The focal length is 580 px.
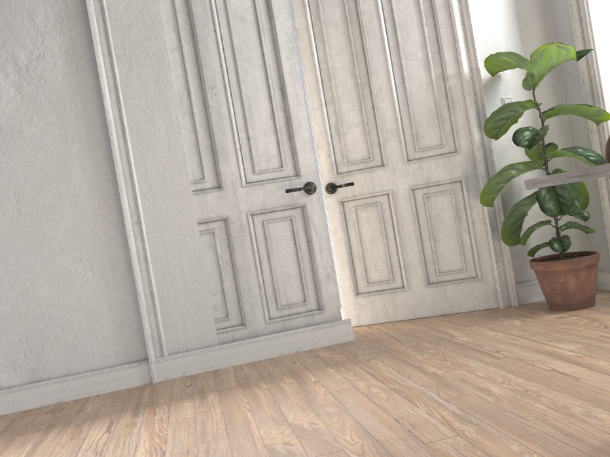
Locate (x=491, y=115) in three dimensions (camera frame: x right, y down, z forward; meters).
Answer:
(1.18, -0.72, 3.70)

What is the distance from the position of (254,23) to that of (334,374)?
219 cm

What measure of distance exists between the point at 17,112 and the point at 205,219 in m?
1.22

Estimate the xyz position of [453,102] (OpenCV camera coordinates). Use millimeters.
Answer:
(986, -840, 3884)

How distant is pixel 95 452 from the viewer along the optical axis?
2.31 m

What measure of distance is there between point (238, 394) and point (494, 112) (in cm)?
233

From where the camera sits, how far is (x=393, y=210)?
3.99m

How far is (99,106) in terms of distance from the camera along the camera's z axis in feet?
11.1

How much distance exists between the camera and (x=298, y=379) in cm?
291

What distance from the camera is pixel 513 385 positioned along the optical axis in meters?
2.28

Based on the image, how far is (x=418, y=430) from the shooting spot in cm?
198

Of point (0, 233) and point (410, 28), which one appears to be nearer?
point (0, 233)

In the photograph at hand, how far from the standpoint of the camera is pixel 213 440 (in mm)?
2223

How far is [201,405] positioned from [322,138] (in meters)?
2.07

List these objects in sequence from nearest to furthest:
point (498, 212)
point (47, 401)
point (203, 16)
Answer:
1. point (47, 401)
2. point (203, 16)
3. point (498, 212)

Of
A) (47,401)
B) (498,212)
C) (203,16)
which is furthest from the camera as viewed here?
(498,212)

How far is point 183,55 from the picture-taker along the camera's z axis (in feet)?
11.6

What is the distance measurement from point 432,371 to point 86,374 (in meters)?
1.95

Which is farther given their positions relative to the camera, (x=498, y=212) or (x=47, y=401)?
(x=498, y=212)

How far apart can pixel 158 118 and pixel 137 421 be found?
1.74 meters

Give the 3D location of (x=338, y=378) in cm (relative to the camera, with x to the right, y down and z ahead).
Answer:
(16, 73, 281)

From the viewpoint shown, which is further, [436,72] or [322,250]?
[436,72]

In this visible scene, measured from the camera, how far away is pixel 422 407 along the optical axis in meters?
2.20
